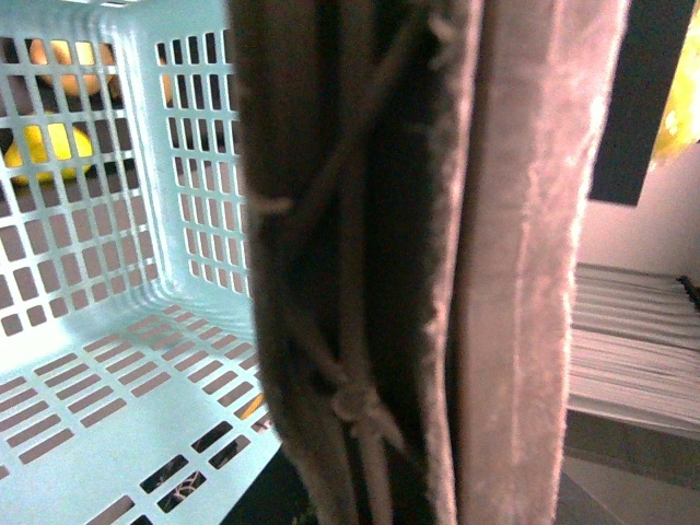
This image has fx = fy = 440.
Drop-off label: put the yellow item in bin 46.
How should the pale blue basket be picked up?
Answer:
Grip it by the rim
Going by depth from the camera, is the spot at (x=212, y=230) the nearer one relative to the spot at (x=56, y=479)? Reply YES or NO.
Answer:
NO.
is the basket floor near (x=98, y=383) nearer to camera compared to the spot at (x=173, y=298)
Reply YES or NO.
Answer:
YES.
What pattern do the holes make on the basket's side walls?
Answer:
A regular grid
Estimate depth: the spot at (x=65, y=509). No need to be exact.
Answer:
210 mm.
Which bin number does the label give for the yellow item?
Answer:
Bin 46
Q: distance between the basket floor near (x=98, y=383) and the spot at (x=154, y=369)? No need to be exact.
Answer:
34 mm.
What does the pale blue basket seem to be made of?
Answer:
It seems to be made of plastic.
